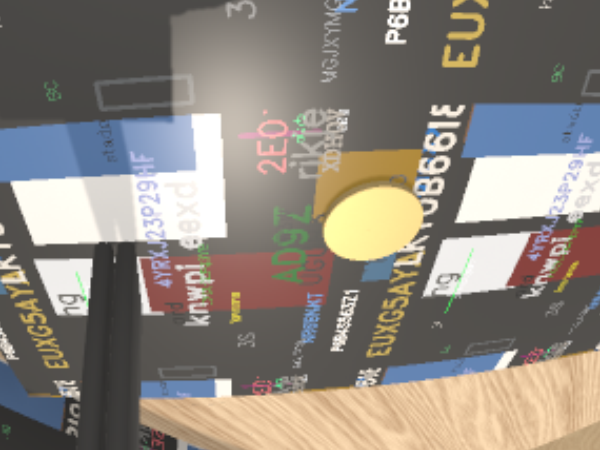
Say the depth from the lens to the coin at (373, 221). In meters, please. 0.120m
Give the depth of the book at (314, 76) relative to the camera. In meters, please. 0.095m
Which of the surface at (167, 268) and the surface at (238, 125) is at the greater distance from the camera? the surface at (167, 268)
